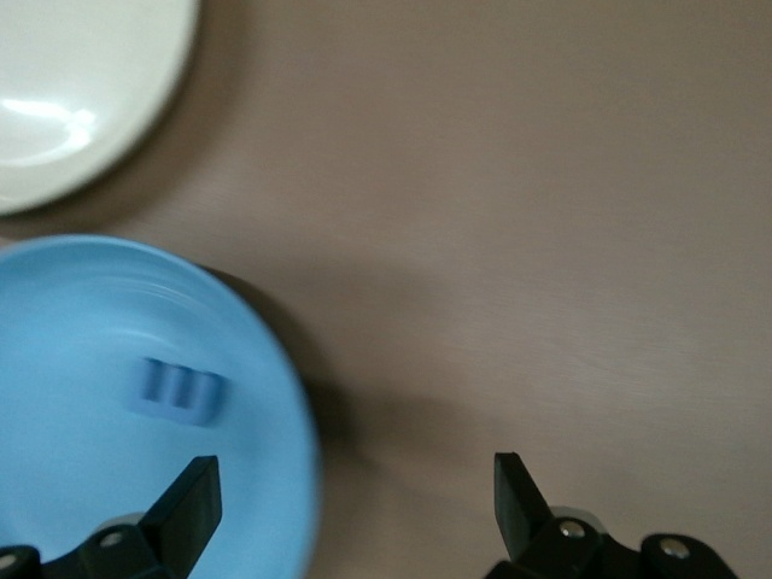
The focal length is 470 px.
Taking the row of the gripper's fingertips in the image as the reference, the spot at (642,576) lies below it.
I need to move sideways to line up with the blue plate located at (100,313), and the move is 11.8 centimetres left.
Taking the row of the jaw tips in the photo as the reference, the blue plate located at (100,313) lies above it.
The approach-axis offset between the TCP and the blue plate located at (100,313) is 5.0 centimetres.
